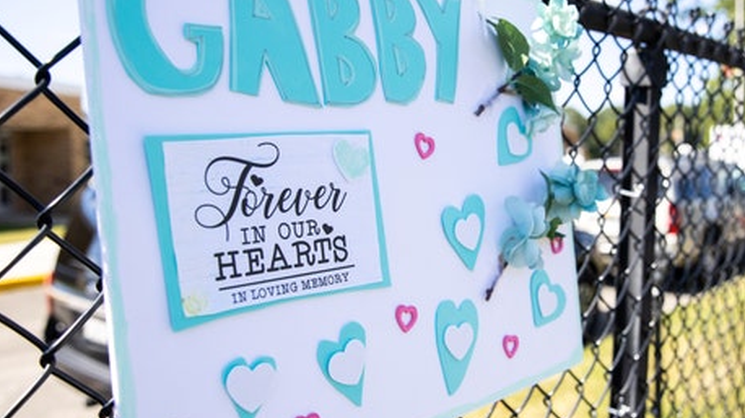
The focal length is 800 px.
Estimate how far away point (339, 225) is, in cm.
62.2
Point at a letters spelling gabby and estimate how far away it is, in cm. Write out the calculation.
Pixel: (282, 33)
Edges: (106, 7), (457, 56)
Size in pixels = √((457 - 106)² + (56 - 7)²) = 354 px
Physical size ≈ 26.9 cm
Depth = focal length · physical size / size in pixels = 800 · 26.9 / 354 = 60.8 cm
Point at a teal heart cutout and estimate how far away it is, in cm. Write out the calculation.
Pixel: (456, 340)
Edges: (451, 394), (464, 300)
Size in pixels = √((464 - 451)² + (394 - 300)²) = 95 px
Physical size ≈ 8.5 cm
Depth = focal length · physical size / size in pixels = 800 · 8.5 / 95 = 71.6 cm
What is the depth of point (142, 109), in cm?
53.0
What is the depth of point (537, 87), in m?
0.778
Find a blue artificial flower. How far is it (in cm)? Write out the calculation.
Pixel: (522, 235)
Edges: (521, 265), (524, 200)
Size in pixels = √((524 - 521)² + (265 - 200)²) = 65 px
Physical size ≈ 6.1 cm
Depth = focal length · physical size / size in pixels = 800 · 6.1 / 65 = 75.1 cm
